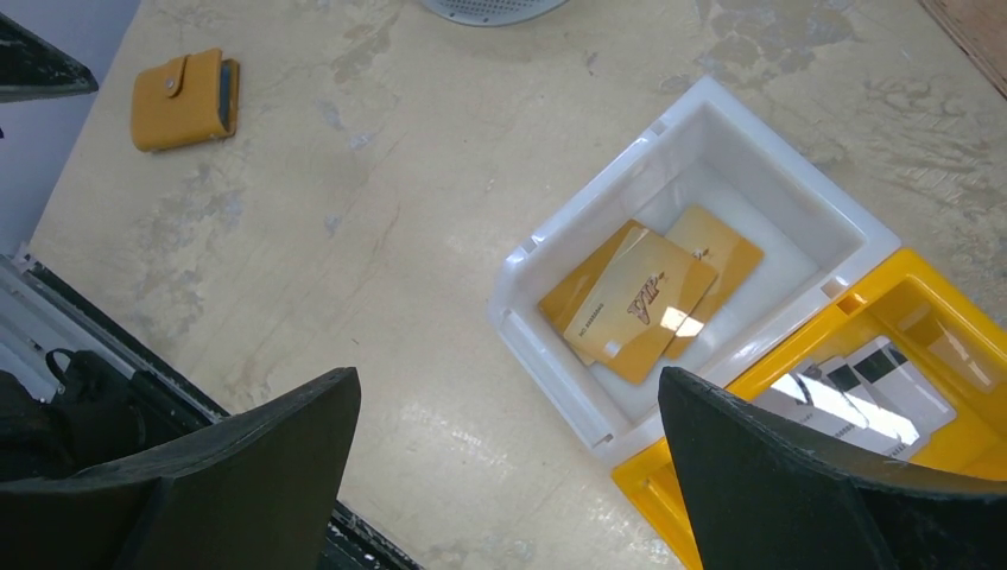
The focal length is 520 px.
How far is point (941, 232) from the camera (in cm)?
28.3
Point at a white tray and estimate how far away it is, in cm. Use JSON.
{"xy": [708, 159], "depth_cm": 31.7}
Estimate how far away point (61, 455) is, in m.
0.355
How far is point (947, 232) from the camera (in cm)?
28.2
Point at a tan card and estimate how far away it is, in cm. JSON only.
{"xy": [656, 279], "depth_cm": 32.2}
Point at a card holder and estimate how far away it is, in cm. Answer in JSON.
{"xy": [183, 115], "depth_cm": 45.1}
